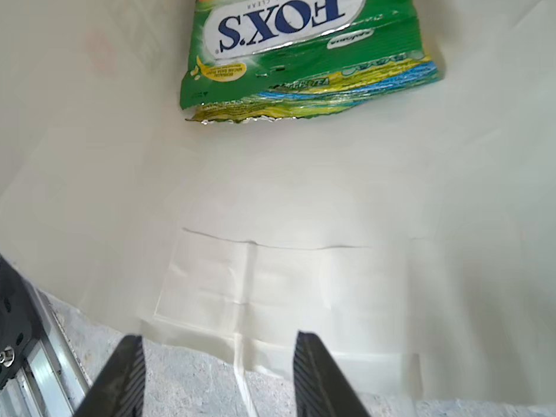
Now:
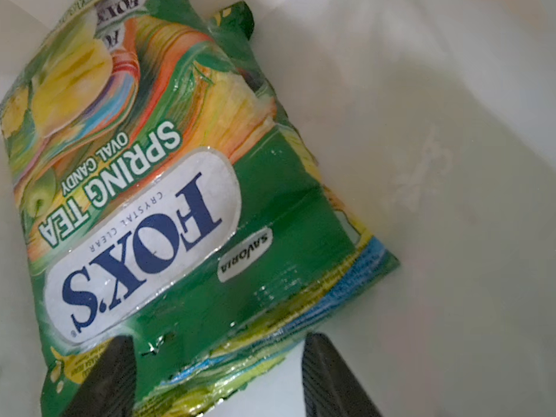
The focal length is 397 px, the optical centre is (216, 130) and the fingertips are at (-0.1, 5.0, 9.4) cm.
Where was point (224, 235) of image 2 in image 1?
[341, 25]
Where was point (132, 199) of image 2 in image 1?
out of view
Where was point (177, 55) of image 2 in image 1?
out of view
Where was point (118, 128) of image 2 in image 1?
out of view
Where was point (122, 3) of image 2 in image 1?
out of view
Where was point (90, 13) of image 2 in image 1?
out of view
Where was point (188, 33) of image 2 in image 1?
out of view
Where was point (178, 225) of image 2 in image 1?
[313, 11]
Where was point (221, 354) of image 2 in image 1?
[306, 93]
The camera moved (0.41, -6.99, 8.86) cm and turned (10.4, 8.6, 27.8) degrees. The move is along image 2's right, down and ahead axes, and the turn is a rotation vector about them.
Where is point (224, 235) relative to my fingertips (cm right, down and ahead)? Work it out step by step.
Match in image 1: (341, 25)
Lens distortion: small, but non-square pixels can throw off triangulation
Depth by eye ≈ 14.3 cm
Right of the camera ≈ 0.3 cm
Down from the camera ≈ 3.6 cm
Offset = (right, down, depth) - fingertips = (0.3, 3.6, 14.3) - (-0.1, 5.0, 9.4) = (0.4, -1.4, 4.9) cm
Would the fingertips close on that exact spot? no
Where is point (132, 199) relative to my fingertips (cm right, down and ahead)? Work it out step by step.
Match in image 1: out of view, so can't triangulate
Depth by eye ≈ 15.6 cm
Right of the camera ≈ -3.3 cm
Down from the camera ≈ 2.5 cm
Offset = (right, down, depth) - fingertips = (-3.3, 2.5, 15.6) - (-0.1, 5.0, 9.4) = (-3.2, -2.5, 6.2) cm
Would the fingertips close on that exact spot? no
